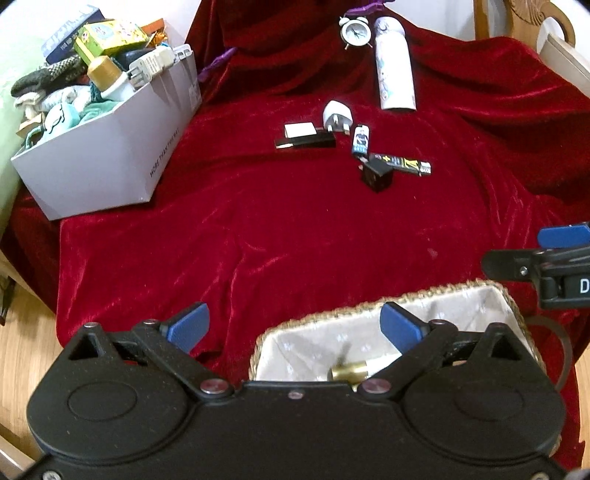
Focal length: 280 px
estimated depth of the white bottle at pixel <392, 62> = 37.9cm
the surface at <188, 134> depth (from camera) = 38.0cm
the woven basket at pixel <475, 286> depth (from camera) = 20.8cm
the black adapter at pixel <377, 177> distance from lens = 28.5cm
